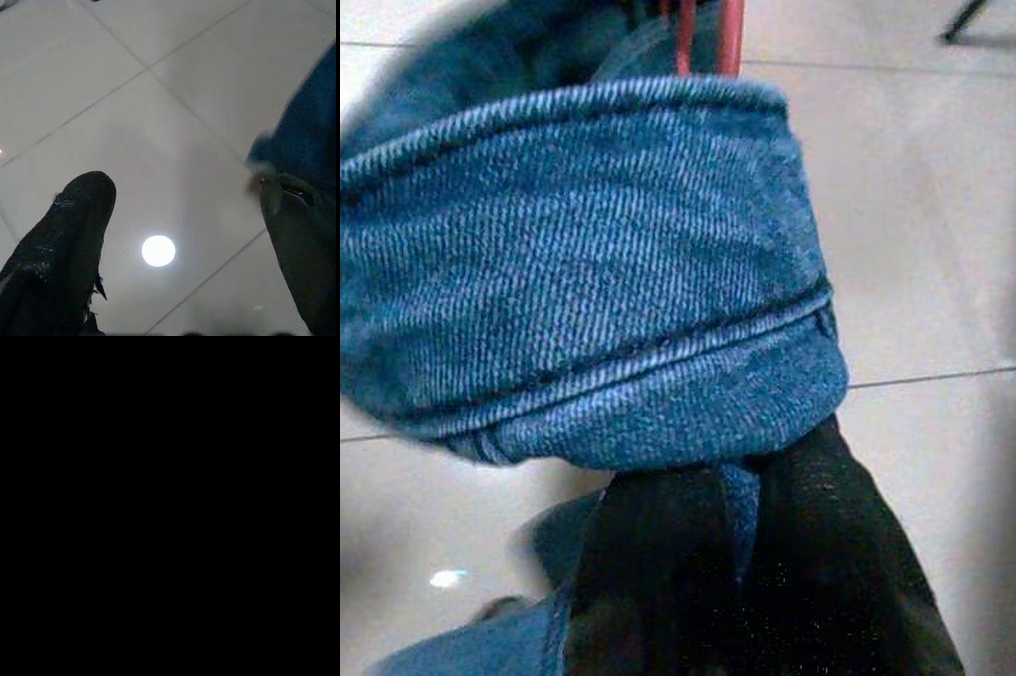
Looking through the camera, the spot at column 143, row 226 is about 65.0 centimetres away.
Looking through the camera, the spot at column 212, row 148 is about 71.9 centimetres away.
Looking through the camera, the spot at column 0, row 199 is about 70.2 centimetres away.
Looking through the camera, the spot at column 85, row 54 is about 86.3 centimetres away.
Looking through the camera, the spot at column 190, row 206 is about 66.9 centimetres away.
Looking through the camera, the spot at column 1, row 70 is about 86.3 centimetres away.
